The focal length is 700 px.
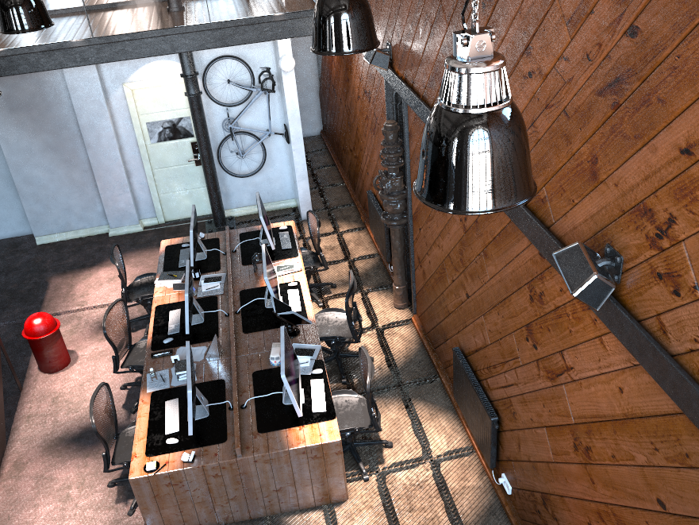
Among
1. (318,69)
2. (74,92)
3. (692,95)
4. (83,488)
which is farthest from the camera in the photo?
(318,69)

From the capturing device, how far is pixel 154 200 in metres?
11.0

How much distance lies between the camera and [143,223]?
11190 mm

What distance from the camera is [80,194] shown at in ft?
35.4

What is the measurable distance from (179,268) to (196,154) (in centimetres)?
293

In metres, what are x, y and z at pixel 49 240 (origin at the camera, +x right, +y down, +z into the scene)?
(-4.66, -0.34, 10.99)

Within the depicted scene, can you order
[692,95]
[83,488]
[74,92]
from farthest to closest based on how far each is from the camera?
[74,92] > [83,488] > [692,95]

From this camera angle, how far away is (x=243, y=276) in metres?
8.22

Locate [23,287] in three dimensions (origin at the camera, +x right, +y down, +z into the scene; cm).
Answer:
(-457, 35, 991)

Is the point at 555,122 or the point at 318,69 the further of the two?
the point at 318,69

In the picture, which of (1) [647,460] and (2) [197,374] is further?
(2) [197,374]

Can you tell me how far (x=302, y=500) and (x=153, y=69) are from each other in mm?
6706

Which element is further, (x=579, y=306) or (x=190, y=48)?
(x=190, y=48)

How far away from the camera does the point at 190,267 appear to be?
7.43 m

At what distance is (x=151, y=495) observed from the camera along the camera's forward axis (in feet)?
19.0

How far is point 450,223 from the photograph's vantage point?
20.6ft

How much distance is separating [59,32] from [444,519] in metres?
6.80

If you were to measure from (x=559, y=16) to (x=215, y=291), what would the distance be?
17.4 feet

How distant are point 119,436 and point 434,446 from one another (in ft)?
9.65

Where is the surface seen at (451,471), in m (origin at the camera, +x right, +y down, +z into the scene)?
(0.93, 1.91, 6.38)

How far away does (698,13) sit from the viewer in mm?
2593

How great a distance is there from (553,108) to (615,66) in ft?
2.28

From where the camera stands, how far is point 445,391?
731cm
